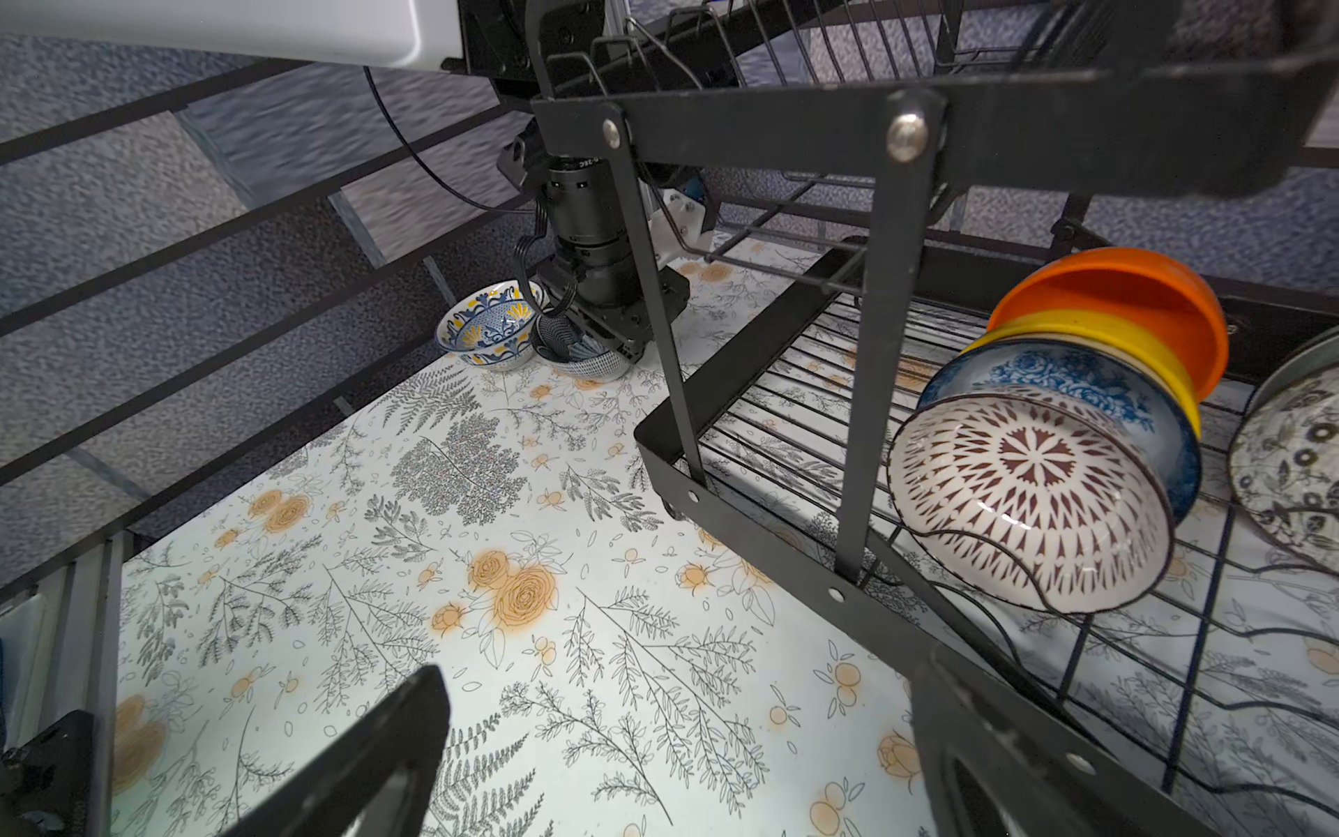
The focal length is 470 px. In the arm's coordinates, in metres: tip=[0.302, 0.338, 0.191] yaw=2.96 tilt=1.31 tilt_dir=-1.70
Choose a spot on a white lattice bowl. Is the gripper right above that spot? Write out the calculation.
White lattice bowl: at (1006, 478)
Going straight down, the gripper lands: below the image
Error right in the image ≈ 0.161 m
Error up in the image ≈ 0.142 m
Image right, in the arm's axes = (cos(yaw), sin(yaw)) = (cos(2.96), sin(2.96)) = (-0.984, 0.181)
Image up, in the arm's axes = (-sin(yaw), cos(yaw)) = (-0.181, -0.984)
Move = error right · image right + error up · image up = 0.161 · (-0.984, 0.181) + 0.142 · (-0.181, -0.984) = (-0.184, -0.111) m
Target = tip + move = (0.302, 0.338) + (-0.184, -0.111) = (0.118, 0.227) m
Distance to move = √((-0.184)² + (-0.111)²) = 0.215 m
Lined up (within 0.02 m)? 0.215 ≥ 0.02, so no
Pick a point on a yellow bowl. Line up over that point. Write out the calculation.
Yellow bowl: at (1109, 329)
Going straight down, the gripper lands: below the image
Error right in the image ≈ 0.191 m
Error up in the image ≈ 0.152 m
Image right, in the arm's axes = (cos(yaw), sin(yaw)) = (cos(2.96), sin(2.96)) = (-0.984, 0.181)
Image up, in the arm's axes = (-sin(yaw), cos(yaw)) = (-0.181, -0.984)
Move = error right · image right + error up · image up = 0.191 · (-0.984, 0.181) + 0.152 · (-0.181, -0.984) = (-0.215, -0.115) m
Target = tip + move = (0.302, 0.338) + (-0.215, -0.115) = (0.087, 0.223) m
Distance to move = √((-0.215)² + (-0.115)²) = 0.244 m
Already lined up (within 0.02 m)? 0.244 ≥ 0.02, so no
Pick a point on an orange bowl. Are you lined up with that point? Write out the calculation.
Orange bowl: at (1141, 286)
Going straight down, the gripper lands: below the image
Error right in the image ≈ 0.240 m
Error up in the image ≈ 0.199 m
Image right, in the arm's axes = (cos(yaw), sin(yaw)) = (cos(2.96), sin(2.96)) = (-0.984, 0.181)
Image up, in the arm's axes = (-sin(yaw), cos(yaw)) = (-0.181, -0.984)
Move = error right · image right + error up · image up = 0.240 · (-0.984, 0.181) + 0.199 · (-0.181, -0.984) = (-0.272, -0.152) m
Target = tip + move = (0.302, 0.338) + (-0.272, -0.152) = (0.030, 0.186) m
Distance to move = √((-0.272)² + (-0.152)²) = 0.312 m
Lined up (within 0.02 m)? 0.312 ≥ 0.02, so no
